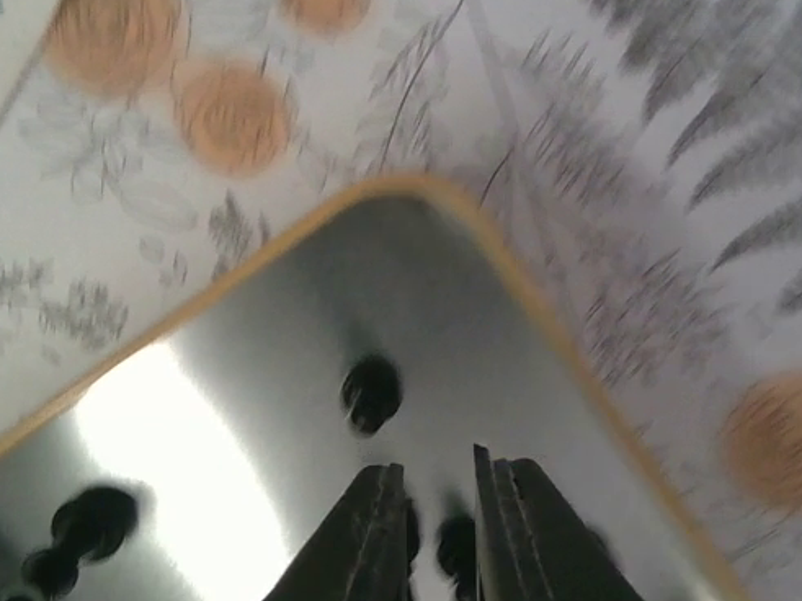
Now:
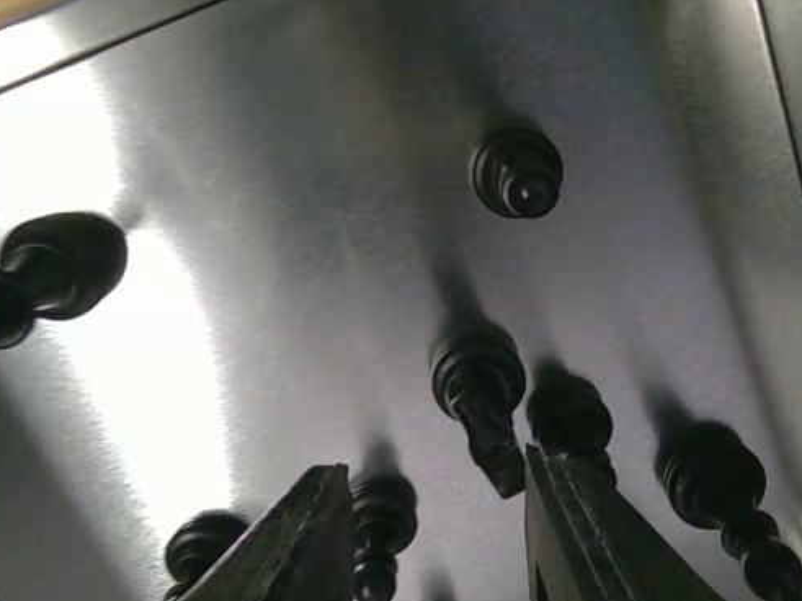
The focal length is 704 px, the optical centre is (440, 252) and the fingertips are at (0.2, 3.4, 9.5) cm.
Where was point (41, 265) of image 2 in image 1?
[77, 532]
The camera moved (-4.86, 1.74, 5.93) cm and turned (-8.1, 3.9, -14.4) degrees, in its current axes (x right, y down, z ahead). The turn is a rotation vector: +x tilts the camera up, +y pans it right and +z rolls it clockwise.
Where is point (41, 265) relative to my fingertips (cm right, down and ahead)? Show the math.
Same point in image 1: (77, 532)
Lens distortion: small
With the camera's turn undone = (77, 532) rotated by (8.1, -3.9, 14.4) degrees = (-18, 329)
Disparity in y = 329 - 265 = 64 px
Pixels from centre = 329 - 252 = 77 px
Depth = (focal length * move down - pixels from centre * move ahead) / disparity = (704 * 1.74 - 77 * 5.93) / 64 = (1224.96 - 456.61) / 64 = 768.35 / 64 = 12.0 cm
Right of the camera = (x - centre x) * depth / focal length = (41 - 440) * 12.0 / 704 = -6.8 cm
Down from the camera = (y - centre y) * depth / focal length = (265 - 252) * 12.0 / 704 = 0.2 cm
From the fingertips = (right, down, depth) - fingertips = (-6.8, 0.2, 12.0) - (0.2, 3.4, 9.5) = (-7.0, -3.2, 2.5) cm
Between the fingers? no
